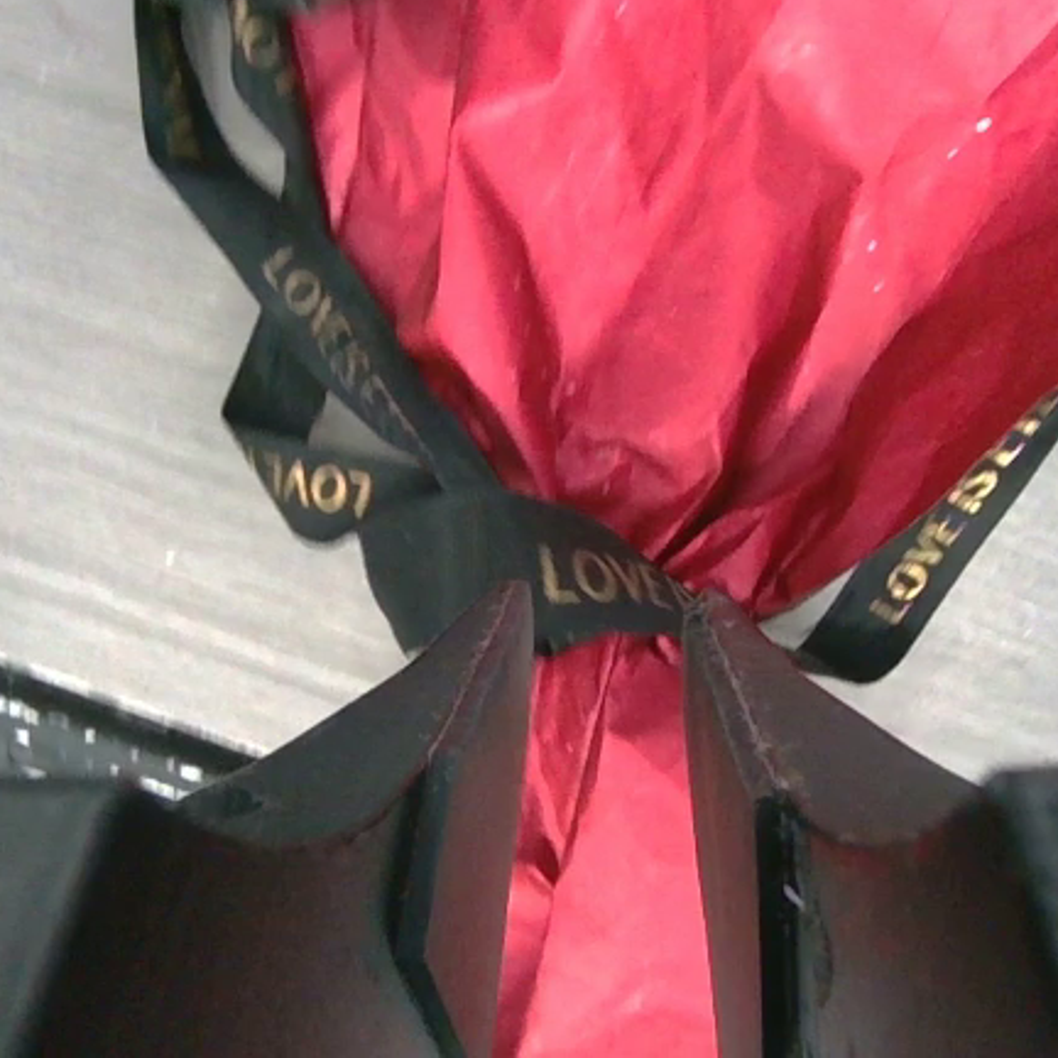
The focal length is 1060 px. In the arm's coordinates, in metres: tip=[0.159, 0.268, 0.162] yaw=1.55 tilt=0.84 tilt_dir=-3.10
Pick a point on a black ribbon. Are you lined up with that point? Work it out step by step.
Black ribbon: at (562, 562)
Spot straight below the gripper: (641, 531)
Gap right in the image ≈ -0.019 m
Gap up in the image ≈ -0.005 m
Image right, in the arm's axes = (cos(yaw), sin(yaw)) = (cos(1.55), sin(1.55)) = (0.021, 1.000)
Image up, in the arm's axes = (-sin(yaw), cos(yaw)) = (-1.000, 0.021)
Move = gap right * image right + gap up * image up = -0.019 * (0.021, 1.000) + (-0.005) * (-1.000, 0.021) = (0.005, -0.019) m
Target = tip + move = (0.159, 0.268) + (0.005, -0.019) = (0.164, 0.249) m
Length of the move = sqrt(0.005^2 + (-0.019)^2) = 0.01965 m
Lined up (within 0.02 m)? 0.01965 < 0.02, so yes
